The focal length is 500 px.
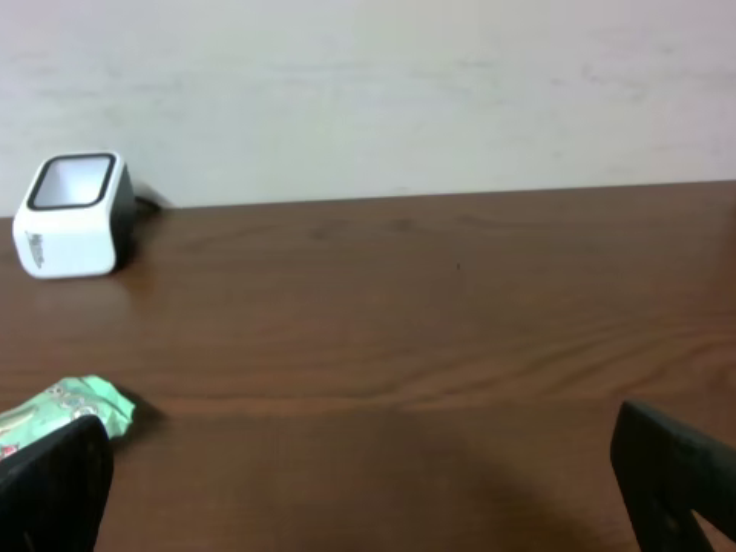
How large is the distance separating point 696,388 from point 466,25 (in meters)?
0.39

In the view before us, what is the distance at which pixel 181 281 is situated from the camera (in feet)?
1.46

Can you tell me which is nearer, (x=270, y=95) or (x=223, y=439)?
(x=223, y=439)

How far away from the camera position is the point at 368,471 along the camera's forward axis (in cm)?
27.4

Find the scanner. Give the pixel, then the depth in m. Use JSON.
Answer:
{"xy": [71, 213], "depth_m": 0.427}

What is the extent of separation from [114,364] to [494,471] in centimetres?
26.7

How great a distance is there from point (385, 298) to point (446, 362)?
8.9 cm

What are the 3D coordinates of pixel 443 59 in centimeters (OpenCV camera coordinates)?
(7.9, -22.6, 51.8)

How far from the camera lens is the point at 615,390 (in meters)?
0.32

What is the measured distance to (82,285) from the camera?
17.40 inches

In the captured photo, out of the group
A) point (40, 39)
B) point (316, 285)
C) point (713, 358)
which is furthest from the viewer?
point (40, 39)

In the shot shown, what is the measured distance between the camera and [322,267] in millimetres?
460

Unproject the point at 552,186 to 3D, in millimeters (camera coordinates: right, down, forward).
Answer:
(222, -108, 605)

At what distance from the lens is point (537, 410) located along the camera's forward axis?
12.23 inches

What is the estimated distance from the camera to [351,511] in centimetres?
25.5

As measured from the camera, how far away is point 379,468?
276mm

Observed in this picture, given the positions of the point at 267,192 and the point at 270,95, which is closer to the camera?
the point at 270,95

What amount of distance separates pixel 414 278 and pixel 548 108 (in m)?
0.27
